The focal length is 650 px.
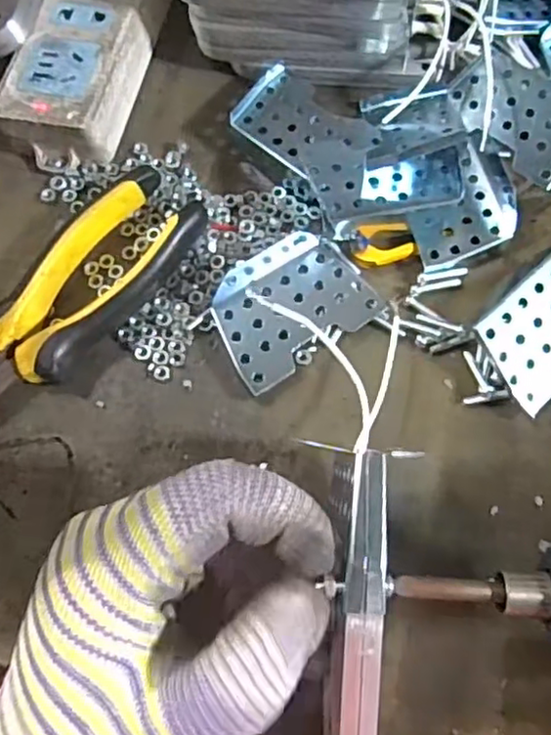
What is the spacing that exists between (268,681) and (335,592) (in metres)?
0.033

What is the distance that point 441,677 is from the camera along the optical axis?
0.247 meters

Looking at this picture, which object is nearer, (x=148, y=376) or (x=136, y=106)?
(x=148, y=376)

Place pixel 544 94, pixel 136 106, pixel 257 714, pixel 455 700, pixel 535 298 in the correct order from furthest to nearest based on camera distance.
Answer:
pixel 136 106 → pixel 544 94 → pixel 535 298 → pixel 455 700 → pixel 257 714

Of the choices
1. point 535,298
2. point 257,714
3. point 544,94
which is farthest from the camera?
point 544,94

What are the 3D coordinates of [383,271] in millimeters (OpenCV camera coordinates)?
(50, -45, 299)

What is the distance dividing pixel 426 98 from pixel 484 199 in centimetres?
6.1

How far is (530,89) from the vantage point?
0.304 meters

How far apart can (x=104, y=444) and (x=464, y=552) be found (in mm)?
154

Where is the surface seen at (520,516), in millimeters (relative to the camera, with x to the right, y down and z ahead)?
(98, 59, 261)

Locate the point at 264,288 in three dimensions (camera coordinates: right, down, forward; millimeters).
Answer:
(-5, -36, 290)

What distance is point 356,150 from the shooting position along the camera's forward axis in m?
0.292

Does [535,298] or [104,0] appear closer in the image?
[535,298]

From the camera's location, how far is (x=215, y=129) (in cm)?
33.0

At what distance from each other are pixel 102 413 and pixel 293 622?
14.6 centimetres

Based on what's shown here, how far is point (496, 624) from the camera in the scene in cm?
24.9

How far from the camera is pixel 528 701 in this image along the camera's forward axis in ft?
0.795

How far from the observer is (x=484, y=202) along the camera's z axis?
29.8 centimetres

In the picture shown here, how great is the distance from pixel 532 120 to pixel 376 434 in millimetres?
173

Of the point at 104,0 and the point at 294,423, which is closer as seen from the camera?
the point at 294,423

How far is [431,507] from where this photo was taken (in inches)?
10.36

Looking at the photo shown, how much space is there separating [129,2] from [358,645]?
0.306 m

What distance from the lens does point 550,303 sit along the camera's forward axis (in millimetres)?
271
